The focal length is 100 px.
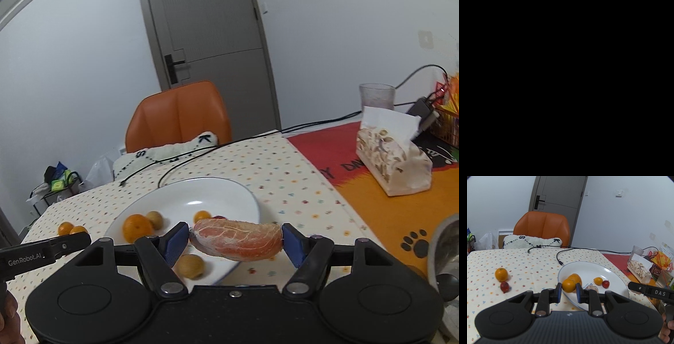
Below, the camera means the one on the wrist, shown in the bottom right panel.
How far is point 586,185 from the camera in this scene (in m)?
1.30

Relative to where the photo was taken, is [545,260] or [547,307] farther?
[545,260]

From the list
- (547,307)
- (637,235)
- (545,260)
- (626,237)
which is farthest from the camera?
(626,237)

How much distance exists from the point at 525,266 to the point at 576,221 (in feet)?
5.23

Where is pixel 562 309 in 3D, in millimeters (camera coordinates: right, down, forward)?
(-16, 103, 193)

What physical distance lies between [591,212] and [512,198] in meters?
1.25

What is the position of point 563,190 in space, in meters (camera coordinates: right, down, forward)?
(-0.096, -1.189, 1.266)

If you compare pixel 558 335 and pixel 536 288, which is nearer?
pixel 558 335

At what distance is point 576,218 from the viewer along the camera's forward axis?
163.8 cm

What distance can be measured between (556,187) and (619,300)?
168.7cm

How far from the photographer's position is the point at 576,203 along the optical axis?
1468 millimetres

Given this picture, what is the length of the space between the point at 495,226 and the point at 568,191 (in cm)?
133.1

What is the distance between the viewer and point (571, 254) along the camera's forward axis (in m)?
0.45

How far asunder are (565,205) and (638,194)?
1.17m

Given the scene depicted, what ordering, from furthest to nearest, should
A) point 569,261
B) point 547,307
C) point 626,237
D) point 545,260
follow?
point 626,237
point 569,261
point 545,260
point 547,307

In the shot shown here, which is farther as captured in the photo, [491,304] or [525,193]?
[525,193]

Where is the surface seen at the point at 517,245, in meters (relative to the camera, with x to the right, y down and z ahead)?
(-0.376, -0.123, 0.612)

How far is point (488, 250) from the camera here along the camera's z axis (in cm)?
31.4

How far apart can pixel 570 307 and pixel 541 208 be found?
1.53 meters

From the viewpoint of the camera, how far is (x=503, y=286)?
0.18 meters

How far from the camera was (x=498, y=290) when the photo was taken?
0.596 ft

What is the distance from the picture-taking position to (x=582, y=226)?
1528 millimetres

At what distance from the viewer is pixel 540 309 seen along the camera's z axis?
0.06m
